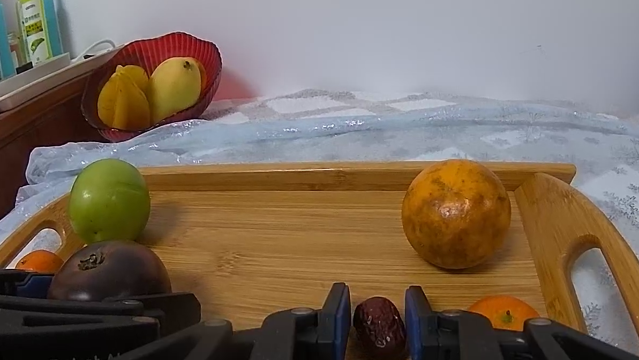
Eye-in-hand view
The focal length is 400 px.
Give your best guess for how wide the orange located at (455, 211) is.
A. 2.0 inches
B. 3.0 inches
A
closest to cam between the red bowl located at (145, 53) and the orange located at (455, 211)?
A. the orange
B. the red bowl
A
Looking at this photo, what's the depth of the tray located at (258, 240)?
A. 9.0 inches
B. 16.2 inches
A
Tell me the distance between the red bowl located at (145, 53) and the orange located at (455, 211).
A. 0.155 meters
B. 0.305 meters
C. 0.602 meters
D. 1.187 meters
C
